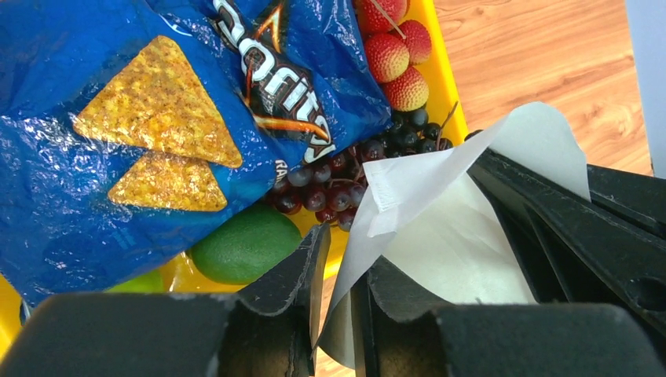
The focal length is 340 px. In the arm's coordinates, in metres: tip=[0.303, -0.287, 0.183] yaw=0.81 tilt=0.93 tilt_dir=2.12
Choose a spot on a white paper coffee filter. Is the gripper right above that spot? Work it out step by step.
White paper coffee filter: at (448, 236)
Spot straight below the gripper: (282, 212)
Gap right in the picture ~ 0.048 m
Gap up in the picture ~ -0.003 m
Picture right, in the arm's axes = (cos(yaw), sin(yaw)) = (cos(0.81), sin(0.81)) = (0.689, 0.724)
Picture up, in the arm's axes = (-sin(yaw), cos(yaw)) = (-0.724, 0.689)
Move = gap right * picture right + gap up * picture up = 0.048 * (0.689, 0.724) + (-0.003) * (-0.724, 0.689) = (0.035, 0.033) m
Goal = tip + move = (0.303, -0.287) + (0.035, 0.033) = (0.338, -0.254) m
Length of the move = sqrt(0.035**2 + 0.033**2) = 0.048 m
Lined up (within 0.02 m)? 0.048 >= 0.02, so no
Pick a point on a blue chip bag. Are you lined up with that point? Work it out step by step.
Blue chip bag: at (157, 118)
Spot straight below the gripper: (282, 212)
Gap right in the picture ~ -0.079 m
Gap up in the picture ~ 0.052 m
Picture right, in the arm's axes = (cos(yaw), sin(yaw)) = (cos(0.81), sin(0.81)) = (0.689, 0.724)
Picture up, in the arm's axes = (-sin(yaw), cos(yaw)) = (-0.724, 0.689)
Move = gap right * picture right + gap up * picture up = -0.079 * (0.689, 0.724) + 0.052 * (-0.724, 0.689) = (-0.092, -0.021) m
Goal = tip + move = (0.303, -0.287) + (-0.092, -0.021) = (0.211, -0.308) m
Length of the move = sqrt((-0.092)**2 + (-0.021)**2) = 0.094 m
Lined up (within 0.02 m)? 0.094 >= 0.02, so no
